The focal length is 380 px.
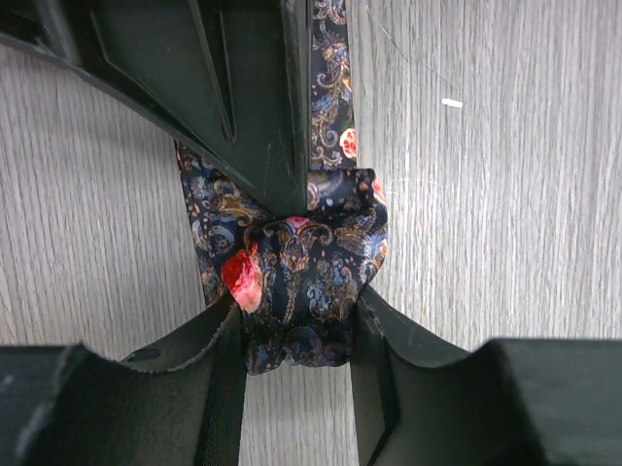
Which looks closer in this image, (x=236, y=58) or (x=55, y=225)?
(x=236, y=58)

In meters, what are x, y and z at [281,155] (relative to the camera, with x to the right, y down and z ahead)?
(-0.010, -0.025, 0.120)

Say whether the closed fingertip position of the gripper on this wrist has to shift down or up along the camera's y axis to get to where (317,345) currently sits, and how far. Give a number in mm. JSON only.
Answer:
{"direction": "down", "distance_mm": 20}

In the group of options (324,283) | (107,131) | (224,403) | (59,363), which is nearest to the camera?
(59,363)

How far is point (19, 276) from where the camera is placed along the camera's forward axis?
154mm

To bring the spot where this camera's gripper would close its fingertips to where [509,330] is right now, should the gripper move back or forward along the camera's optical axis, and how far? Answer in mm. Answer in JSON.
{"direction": "forward", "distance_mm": 22}

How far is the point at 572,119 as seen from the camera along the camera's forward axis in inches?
6.28

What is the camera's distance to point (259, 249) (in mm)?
128

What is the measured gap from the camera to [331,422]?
17.2cm

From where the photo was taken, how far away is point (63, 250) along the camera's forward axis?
0.505 feet

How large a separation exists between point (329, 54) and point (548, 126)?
97 mm

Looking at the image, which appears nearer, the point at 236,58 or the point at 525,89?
the point at 236,58

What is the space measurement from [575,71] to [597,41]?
0.014 m

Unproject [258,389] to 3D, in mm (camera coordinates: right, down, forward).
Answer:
(-24, 68, 167)

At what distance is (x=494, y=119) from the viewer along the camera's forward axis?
0.157 m

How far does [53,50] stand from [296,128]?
64 millimetres

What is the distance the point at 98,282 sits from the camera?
0.157m

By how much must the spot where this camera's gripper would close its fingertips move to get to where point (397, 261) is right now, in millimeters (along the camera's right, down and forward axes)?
(40, -7, 14)

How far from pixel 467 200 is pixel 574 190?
48 millimetres

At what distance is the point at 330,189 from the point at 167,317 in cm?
8.7

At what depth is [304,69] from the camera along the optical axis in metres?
0.104

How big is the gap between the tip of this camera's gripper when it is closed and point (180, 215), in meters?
0.057

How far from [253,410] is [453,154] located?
140 mm

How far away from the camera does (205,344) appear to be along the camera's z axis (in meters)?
0.081

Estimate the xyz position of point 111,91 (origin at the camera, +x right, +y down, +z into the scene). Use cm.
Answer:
(-5.4, -3.9, 10.3)

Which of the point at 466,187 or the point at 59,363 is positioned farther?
the point at 466,187

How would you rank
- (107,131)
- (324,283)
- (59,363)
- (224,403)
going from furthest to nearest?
(107,131), (324,283), (224,403), (59,363)
